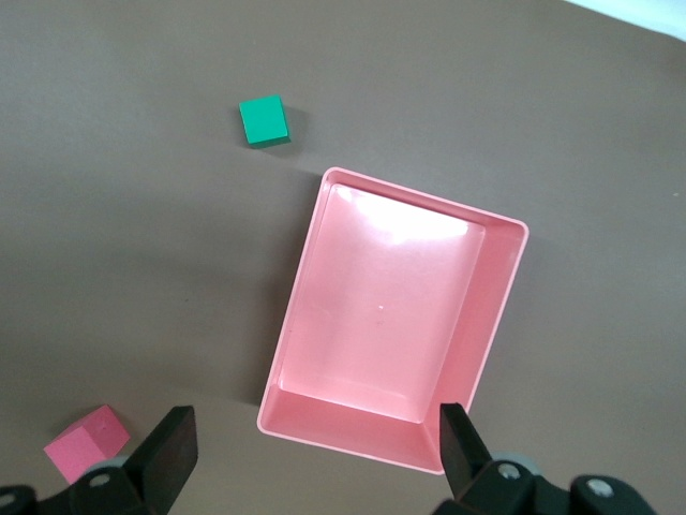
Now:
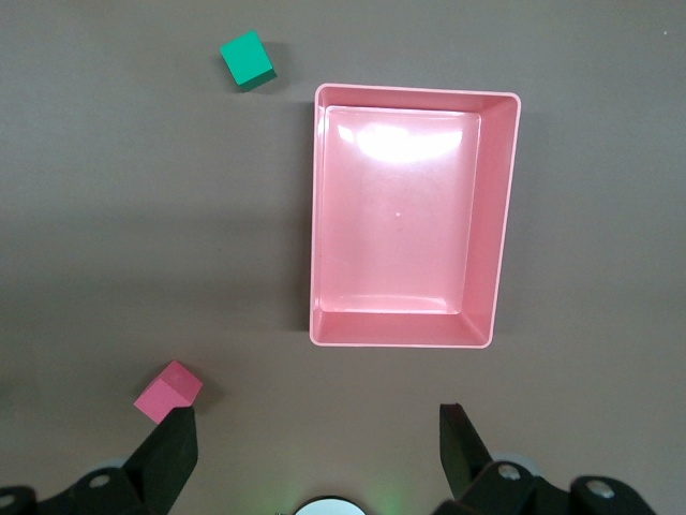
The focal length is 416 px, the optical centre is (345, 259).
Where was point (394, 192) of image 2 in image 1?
[382, 284]
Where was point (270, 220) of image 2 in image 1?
[248, 282]
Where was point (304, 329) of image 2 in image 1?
[255, 404]
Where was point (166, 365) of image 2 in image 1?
[95, 408]
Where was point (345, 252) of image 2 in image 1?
[317, 333]
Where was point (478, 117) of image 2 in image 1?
[482, 230]
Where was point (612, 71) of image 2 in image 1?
[620, 217]
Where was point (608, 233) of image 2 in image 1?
[589, 374]
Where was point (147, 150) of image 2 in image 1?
[138, 182]
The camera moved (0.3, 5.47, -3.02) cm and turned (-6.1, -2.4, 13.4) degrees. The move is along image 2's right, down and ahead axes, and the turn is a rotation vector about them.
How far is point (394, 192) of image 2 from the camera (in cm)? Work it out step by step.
Same point in image 1: (382, 284)
Lens distortion: small
With the camera's turn undone = (382, 284) rotated by (6.1, 2.4, -13.4) degrees = (399, 229)
Disparity in y = 229 - 192 = 37 px
Pixels from centre = 229 - 259 = -30 px
Depth = (focal length * move down - pixels from centre * move ahead) / disparity = (416 * 5.47 - (-30) * (-3.02)) / 37 = (2275.52 - 90.6) / 37 = 2184.92 / 37 = 59.1 cm
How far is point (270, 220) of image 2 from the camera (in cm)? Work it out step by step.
Same point in image 1: (248, 282)
Lens distortion: small
With the camera's turn undone = (248, 282) rotated by (6.1, 2.4, -13.4) degrees = (269, 258)
Disparity in y = 258 - 220 = 38 px
Pixels from centre = 258 - 259 = -1 px
Depth = (focal length * move down - pixels from centre * move ahead) / disparity = (416 * 5.47 - (-1) * (-3.02)) / 38 = (2275.52 - 3.02) / 38 = 2272.5 / 38 = 59.8 cm
